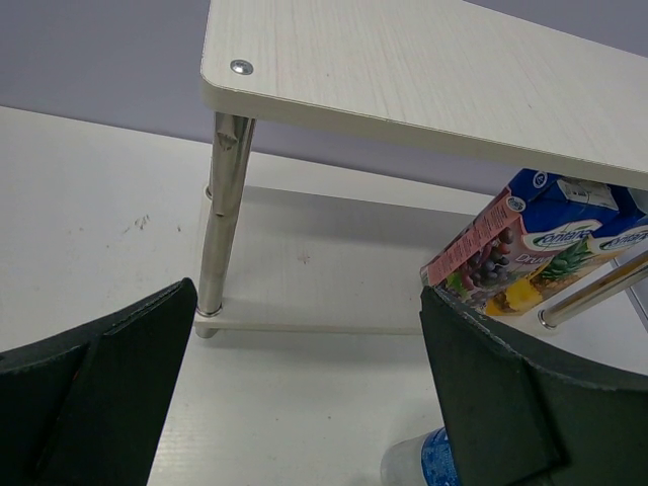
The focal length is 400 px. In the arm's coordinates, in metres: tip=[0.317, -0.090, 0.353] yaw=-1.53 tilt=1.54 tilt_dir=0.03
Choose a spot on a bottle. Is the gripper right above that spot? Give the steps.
Bottle: pixel (419, 461)
Spot straight below the gripper: (218, 452)
Offset right in the image ≈ 0.182 m
Offset up in the image ≈ -0.010 m
Image right, in the arm's axes = (cos(yaw), sin(yaw)) = (cos(-1.53), sin(-1.53)) = (0.041, -0.999)
Image up, in the arm's axes = (-sin(yaw), cos(yaw)) = (0.999, 0.041)
Move = offset right * image right + offset up * image up = 0.182 * (0.041, -0.999) + (-0.010) * (0.999, 0.041) = (-0.003, -0.182) m
New position = tip + move = (0.317, -0.090) + (-0.003, -0.182) = (0.314, -0.272) m
Length of the move = sqrt((-0.003)^2 + (-0.182)^2) = 0.182 m
Lined up (within 0.02 m)? 0.182 >= 0.02, so no
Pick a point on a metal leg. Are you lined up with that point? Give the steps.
Metal leg: pixel (233, 131)
Spot straight below the gripper: (218, 452)
Offset right in the image ≈ -0.041 m, after correcting for the viewing angle (in raw pixels, the point is right of the landing spot)
Offset up in the image ≈ 0.114 m
Image right, in the arm's axes = (cos(yaw), sin(yaw)) = (cos(-1.53), sin(-1.53)) = (0.041, -0.999)
Image up, in the arm's axes = (-sin(yaw), cos(yaw)) = (0.999, 0.041)
Move = offset right * image right + offset up * image up = -0.041 * (0.041, -0.999) + 0.114 * (0.999, 0.041) = (0.112, 0.046) m
New position = tip + move = (0.317, -0.090) + (0.112, 0.046) = (0.429, -0.044) m
Length of the move = sqrt(0.112^2 + 0.046^2) = 0.121 m
Lined up (within 0.02 m)? 0.121 >= 0.02, so no
